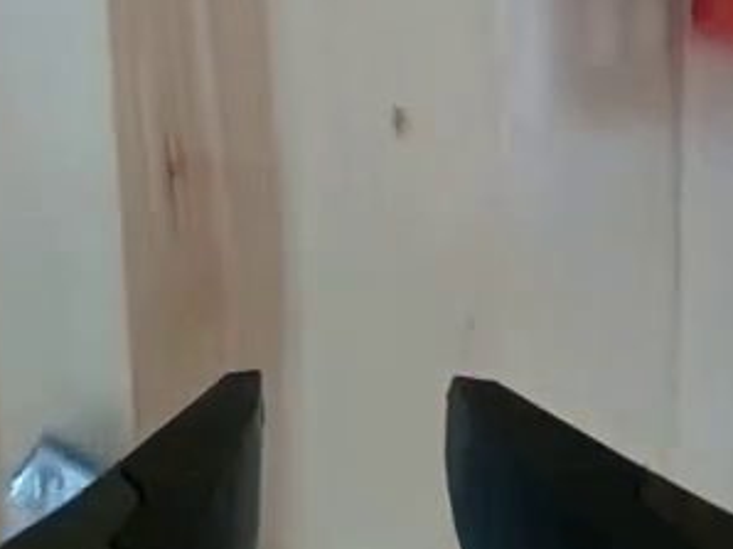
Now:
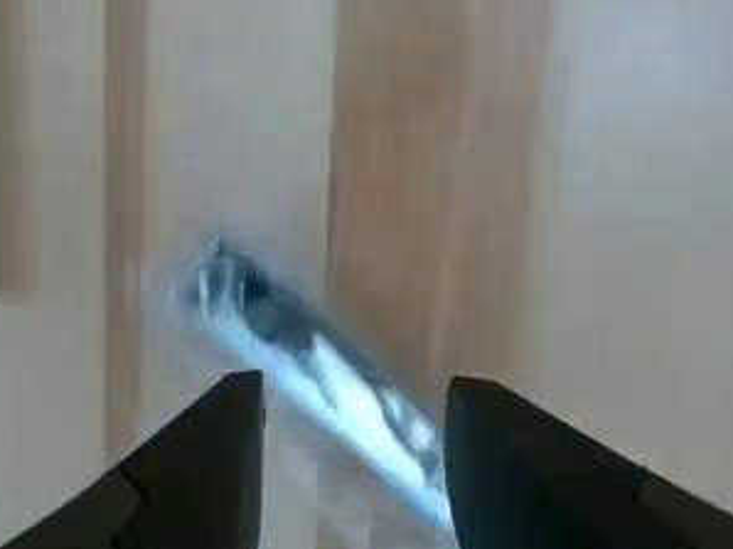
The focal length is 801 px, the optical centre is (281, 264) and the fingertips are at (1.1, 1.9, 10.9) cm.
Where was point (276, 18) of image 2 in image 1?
[79, 267]
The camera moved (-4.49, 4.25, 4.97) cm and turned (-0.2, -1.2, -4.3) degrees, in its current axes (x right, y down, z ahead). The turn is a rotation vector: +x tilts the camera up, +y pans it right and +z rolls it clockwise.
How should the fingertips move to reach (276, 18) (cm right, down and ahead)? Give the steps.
Match in image 1: (79, 267)
Lens distortion: small
Without the rotation = (79, 267) rotated by (0.2, 1.2, 4.3) degrees = (97, 250)
Parallax in y = 250 - 18 = 232 px
Pixels from centre = 250 - 264 = -14 px
Depth = (focal length * move down - pixels from centre * move ahead) / parallax = (801 * 4.25 - (-14) * 4.97) / 232 = (3404.25 - (-69.58)) / 232 = 3473.83 / 232 = 15.0 cm
Right of the camera = (x - centre x) * depth / focal length = (276 - 281) * 15.0 / 801 = -0.1 cm
Down from the camera = (y - centre y) * depth / focal length = (18 - 264) * 15.0 / 801 = -4.6 cm
Offset = (right, down, depth) - fingertips = (-0.1, -4.6, 15.0) - (1.1, 1.9, 10.9) = (-1.2, -6.5, 4.1) cm
Is that point where the fingertips would close? no
